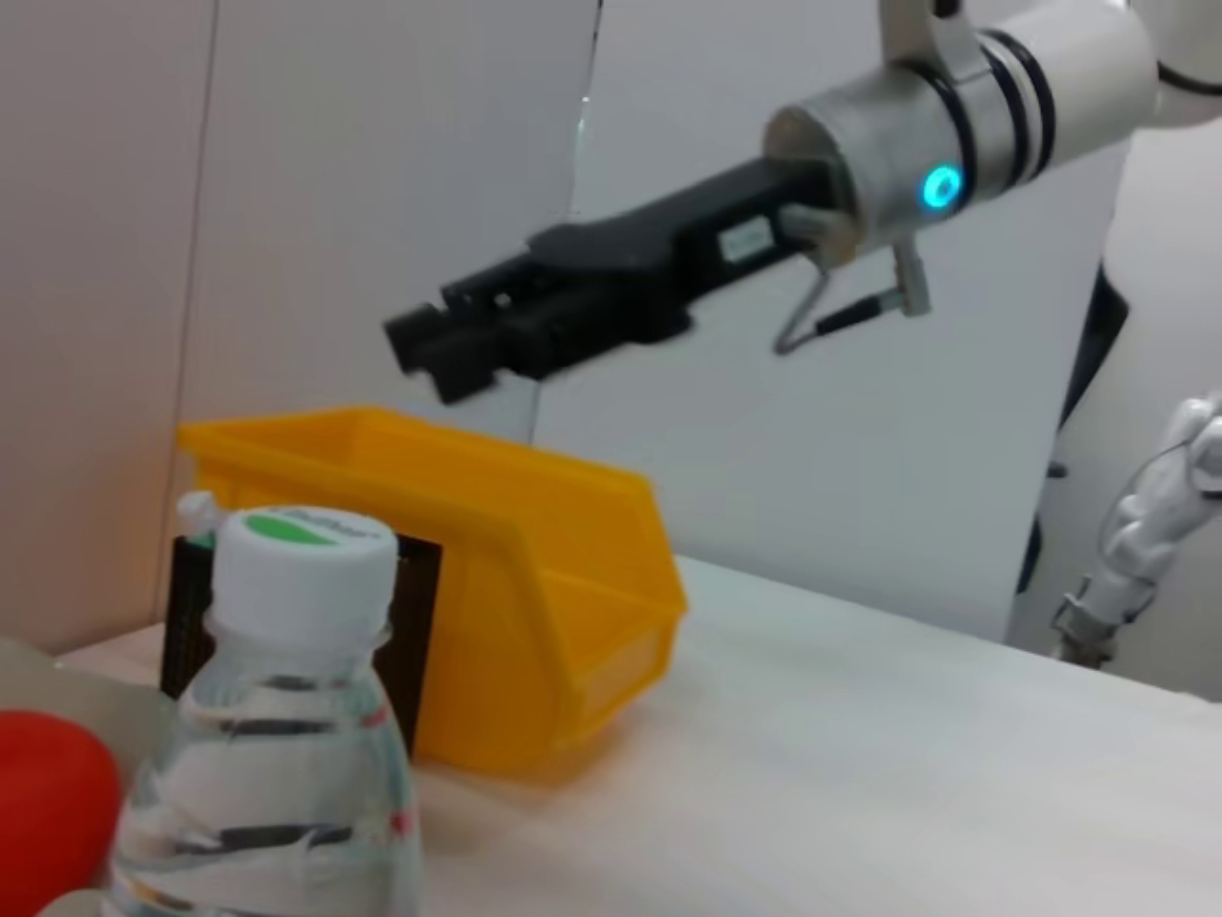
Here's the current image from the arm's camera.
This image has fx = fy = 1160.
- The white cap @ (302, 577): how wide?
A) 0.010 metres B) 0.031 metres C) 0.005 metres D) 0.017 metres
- B) 0.031 metres
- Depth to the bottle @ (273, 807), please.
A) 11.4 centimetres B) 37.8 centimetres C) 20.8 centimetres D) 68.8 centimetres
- C) 20.8 centimetres
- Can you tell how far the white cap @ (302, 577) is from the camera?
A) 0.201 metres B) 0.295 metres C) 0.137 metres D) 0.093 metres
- A) 0.201 metres
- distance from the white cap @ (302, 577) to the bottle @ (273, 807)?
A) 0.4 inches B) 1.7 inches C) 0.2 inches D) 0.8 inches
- B) 1.7 inches
